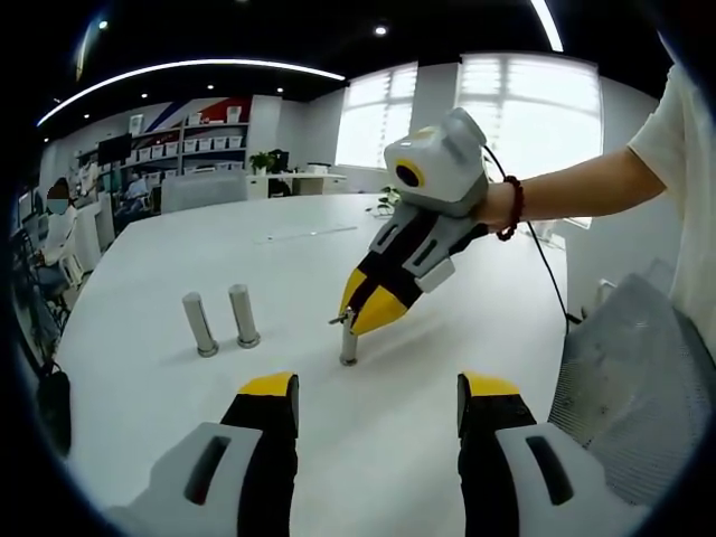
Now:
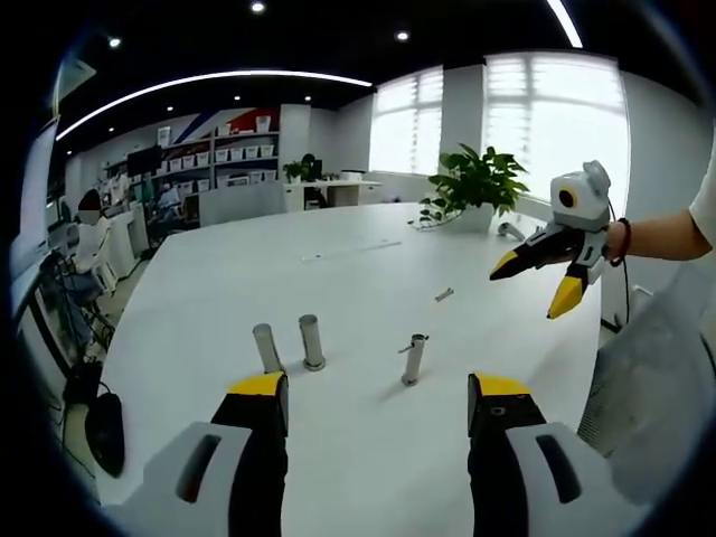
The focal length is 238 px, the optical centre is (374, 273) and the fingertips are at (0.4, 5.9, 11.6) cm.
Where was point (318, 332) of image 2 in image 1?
[249, 307]
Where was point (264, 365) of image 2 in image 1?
[197, 341]
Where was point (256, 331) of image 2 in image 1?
[186, 299]
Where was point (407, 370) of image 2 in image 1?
[345, 349]
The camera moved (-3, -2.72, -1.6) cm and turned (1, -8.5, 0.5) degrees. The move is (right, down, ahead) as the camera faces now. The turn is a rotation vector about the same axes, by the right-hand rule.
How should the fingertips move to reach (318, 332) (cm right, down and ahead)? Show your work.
Same point in image 1: (249, 307)
Lens distortion: too large to triangulate
Depth ≈ 23.9 cm
Right of the camera ≈ -5.9 cm
Down from the camera ≈ 6.2 cm
Offset = (right, down, depth) - fingertips = (-5.9, 6.2, 23.9) - (0.4, 5.9, 11.6) = (-6.3, 0.3, 12.3) cm
Would the fingertips close on that exact spot? no
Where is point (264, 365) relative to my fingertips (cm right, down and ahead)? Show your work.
Same point in image 1: (197, 341)
Lens distortion: noticeable, but triangulation still works here
Corrected for the turn = (197, 341) rotated by (-1, 8.5, -0.5) degrees = (247, 340)
Parallax in y = 340 - 365 = -25 px
Pixels from centre = 340 - 273 = 67 px
Depth = (focal length · move down - pixels from centre · move ahead) / parallax = (238 · (-2.72) - 67 · (-1.6)) / (-25) = (-647.36 - (-107.2)) / (-25) = -540.16 / (-25) = 21.6 cm
Right of the camera ≈ -11.5 cm
Down from the camera ≈ 9.6 cm
Offset = (right, down, depth) - fingertips = (-11.5, 9.6, 21.6) - (0.4, 5.9, 11.6) = (-11.9, 3.7, 10.0) cm
Would the fingertips close on that exact spot? no
